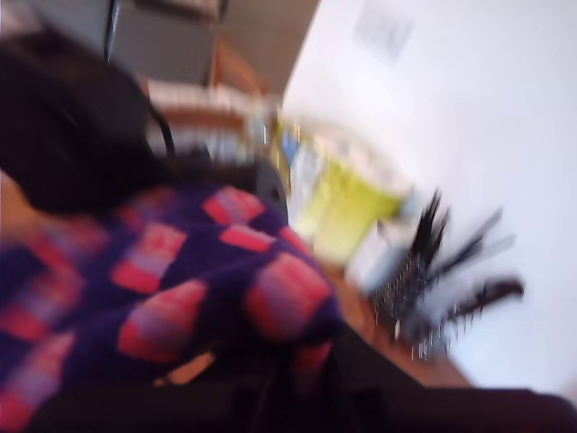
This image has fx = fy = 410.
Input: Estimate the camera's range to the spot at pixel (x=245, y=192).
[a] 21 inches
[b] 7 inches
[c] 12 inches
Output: b
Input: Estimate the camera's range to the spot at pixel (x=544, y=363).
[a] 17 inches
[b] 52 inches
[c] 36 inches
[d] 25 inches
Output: d
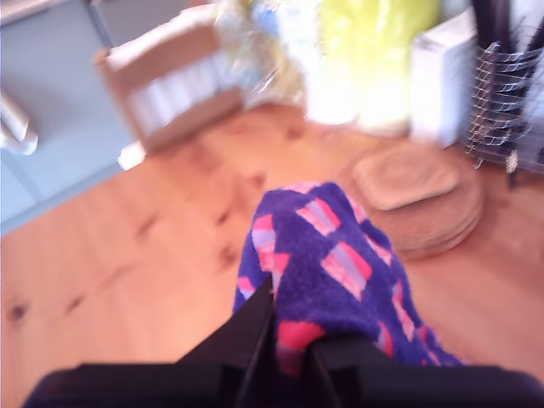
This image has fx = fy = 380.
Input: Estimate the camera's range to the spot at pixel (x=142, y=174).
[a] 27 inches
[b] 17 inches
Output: a
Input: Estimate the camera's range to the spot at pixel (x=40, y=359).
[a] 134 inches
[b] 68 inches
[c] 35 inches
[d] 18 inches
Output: d
